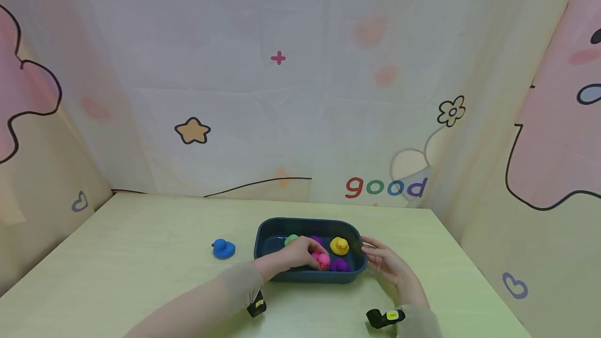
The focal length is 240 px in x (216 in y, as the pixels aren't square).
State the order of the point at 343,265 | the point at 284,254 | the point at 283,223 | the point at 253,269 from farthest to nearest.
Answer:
1. the point at 283,223
2. the point at 343,265
3. the point at 284,254
4. the point at 253,269

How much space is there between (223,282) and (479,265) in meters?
0.624

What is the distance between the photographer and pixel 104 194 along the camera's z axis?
0.718 metres

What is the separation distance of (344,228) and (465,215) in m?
0.375

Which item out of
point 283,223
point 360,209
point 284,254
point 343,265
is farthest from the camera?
point 360,209

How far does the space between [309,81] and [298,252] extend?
455 mm

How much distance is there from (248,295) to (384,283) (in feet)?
0.970

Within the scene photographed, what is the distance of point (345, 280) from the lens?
0.506 m

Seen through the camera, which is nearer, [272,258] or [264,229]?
[272,258]

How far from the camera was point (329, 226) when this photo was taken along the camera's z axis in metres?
0.623

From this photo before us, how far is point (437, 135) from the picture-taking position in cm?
68.1

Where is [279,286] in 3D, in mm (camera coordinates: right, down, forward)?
(-36, 266, 495)

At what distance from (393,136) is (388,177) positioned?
148 mm

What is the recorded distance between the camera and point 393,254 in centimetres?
51.0

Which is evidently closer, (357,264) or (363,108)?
(357,264)

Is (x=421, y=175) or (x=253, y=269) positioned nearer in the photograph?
(x=253, y=269)

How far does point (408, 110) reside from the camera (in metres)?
0.652

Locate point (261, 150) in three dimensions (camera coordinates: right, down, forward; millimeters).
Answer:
(-101, -63, 695)

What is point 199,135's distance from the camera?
0.649m

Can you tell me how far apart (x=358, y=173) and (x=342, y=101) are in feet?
0.803

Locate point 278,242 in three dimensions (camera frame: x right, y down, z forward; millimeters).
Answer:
(-47, 208, 617)

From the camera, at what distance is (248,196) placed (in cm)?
77.8

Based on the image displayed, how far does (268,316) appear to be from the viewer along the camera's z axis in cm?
45.3
